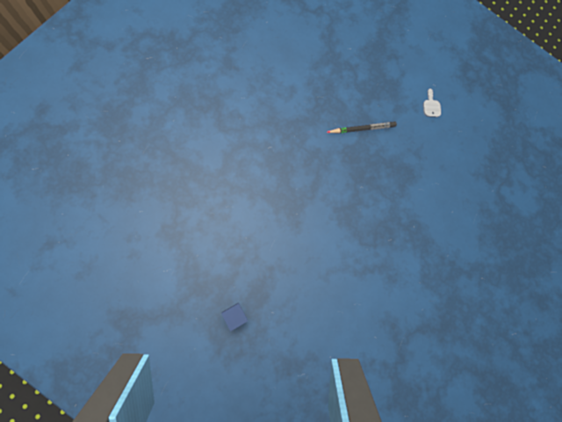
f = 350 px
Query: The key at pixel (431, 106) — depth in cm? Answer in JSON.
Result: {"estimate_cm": 53.8}
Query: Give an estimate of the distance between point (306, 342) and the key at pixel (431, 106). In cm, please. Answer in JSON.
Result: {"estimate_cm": 39.2}
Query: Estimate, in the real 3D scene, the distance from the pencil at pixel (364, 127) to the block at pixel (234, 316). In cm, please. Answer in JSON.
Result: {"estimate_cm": 31.7}
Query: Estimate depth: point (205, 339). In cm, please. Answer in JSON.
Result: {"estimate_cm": 43.1}
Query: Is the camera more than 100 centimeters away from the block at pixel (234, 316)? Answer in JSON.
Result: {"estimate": false}
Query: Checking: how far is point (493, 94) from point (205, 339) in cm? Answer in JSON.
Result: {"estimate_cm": 56.8}
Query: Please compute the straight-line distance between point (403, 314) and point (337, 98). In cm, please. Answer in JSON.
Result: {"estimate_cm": 31.9}
